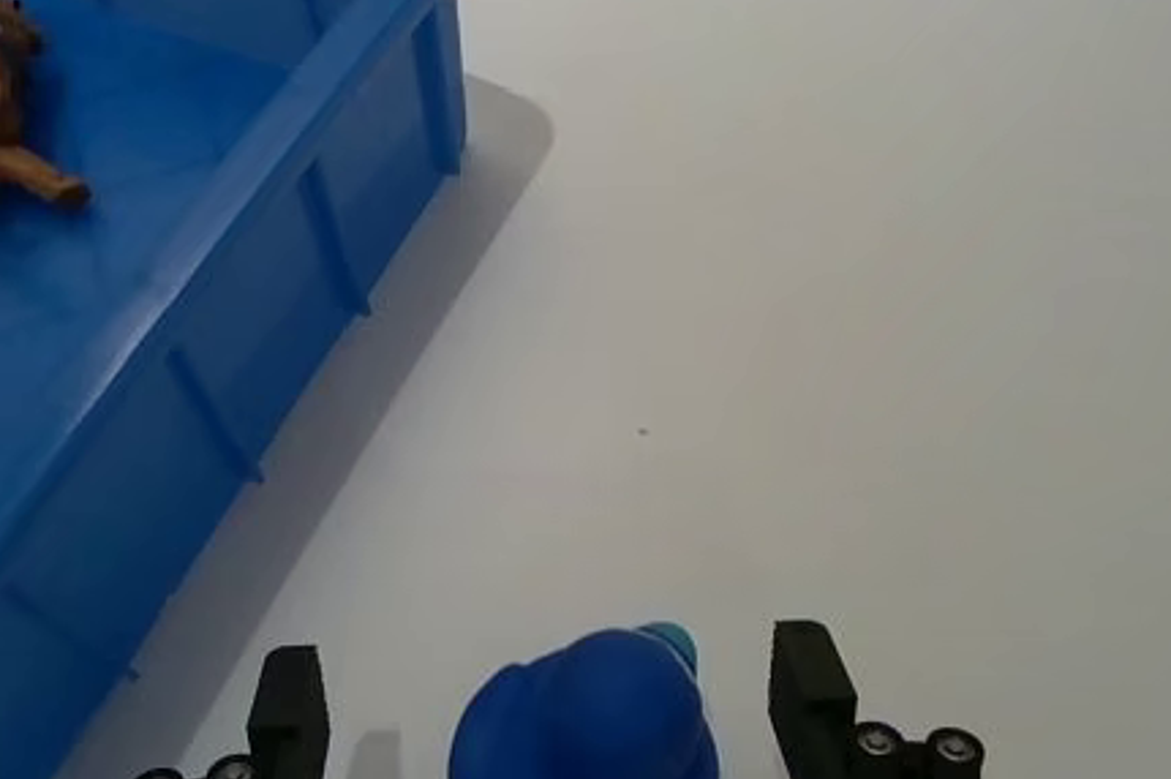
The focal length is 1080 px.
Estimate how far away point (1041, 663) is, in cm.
20.7
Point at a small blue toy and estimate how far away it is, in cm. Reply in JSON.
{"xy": [584, 772], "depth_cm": 15.9}
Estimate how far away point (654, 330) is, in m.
0.249
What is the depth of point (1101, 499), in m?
0.224
